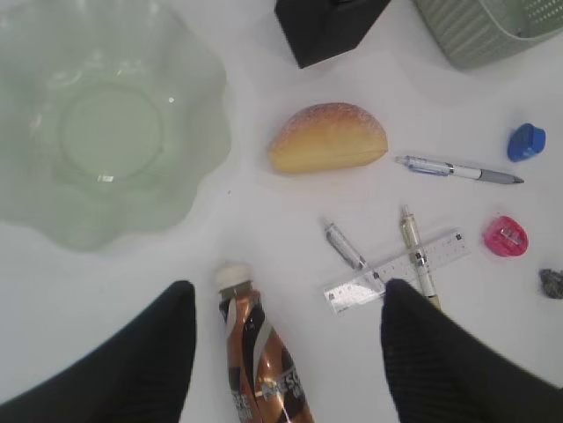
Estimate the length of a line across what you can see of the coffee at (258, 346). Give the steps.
Actual size ≈ 4.7 cm
Opposite edges: (227, 357), (281, 339)
Size in pixels = √((281 − 227)² + (357 − 339)²) = 57 px
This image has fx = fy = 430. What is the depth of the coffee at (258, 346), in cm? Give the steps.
Distance from the camera = focal length × actual size ÷ size in pixels = 430 × 4.7 ÷ 57 = 35.5 cm
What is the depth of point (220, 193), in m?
0.420
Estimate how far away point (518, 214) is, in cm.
47.9
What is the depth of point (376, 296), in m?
0.427
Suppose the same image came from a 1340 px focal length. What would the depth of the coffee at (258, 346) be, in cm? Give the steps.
Distance from the camera = focal length × actual size ÷ size in pixels = 1340 × 4.7 ÷ 57 = 110.5 cm
